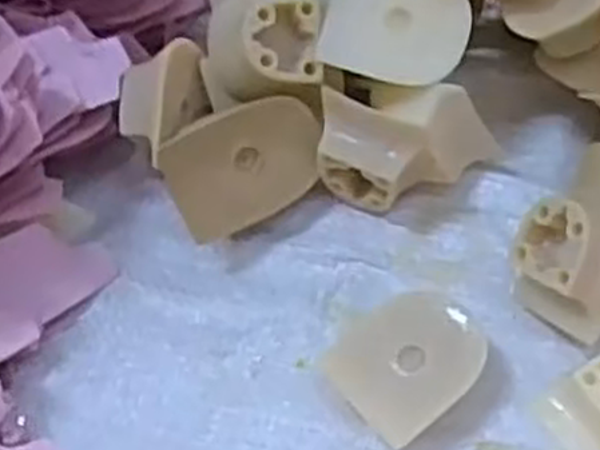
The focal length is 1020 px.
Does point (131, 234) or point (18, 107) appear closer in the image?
point (18, 107)

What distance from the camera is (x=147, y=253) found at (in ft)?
1.247

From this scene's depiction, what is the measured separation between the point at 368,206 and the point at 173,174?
73 mm

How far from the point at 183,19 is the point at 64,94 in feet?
0.242

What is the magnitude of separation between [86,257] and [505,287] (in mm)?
152

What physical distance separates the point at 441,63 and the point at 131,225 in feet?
0.420

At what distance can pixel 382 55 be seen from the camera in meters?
0.359

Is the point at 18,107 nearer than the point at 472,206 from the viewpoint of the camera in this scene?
Yes

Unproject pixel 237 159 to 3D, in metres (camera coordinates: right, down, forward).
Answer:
(-0.021, -0.023, 0.362)

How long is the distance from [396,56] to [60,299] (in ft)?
0.474

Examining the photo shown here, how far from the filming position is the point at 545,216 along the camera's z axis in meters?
0.336

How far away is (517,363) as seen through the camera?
0.348 m

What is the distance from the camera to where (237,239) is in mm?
383

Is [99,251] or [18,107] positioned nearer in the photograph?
[18,107]

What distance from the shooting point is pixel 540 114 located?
0.403 m

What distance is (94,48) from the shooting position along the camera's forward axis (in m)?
0.374

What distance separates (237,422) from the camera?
1.139 feet

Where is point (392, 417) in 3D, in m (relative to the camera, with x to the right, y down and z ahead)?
(0.030, 0.062, 0.329)

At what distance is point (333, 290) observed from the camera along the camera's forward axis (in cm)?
37.0

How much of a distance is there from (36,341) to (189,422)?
0.194ft

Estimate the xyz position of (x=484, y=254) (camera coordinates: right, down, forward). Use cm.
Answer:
(6.8, 1.1, 37.1)
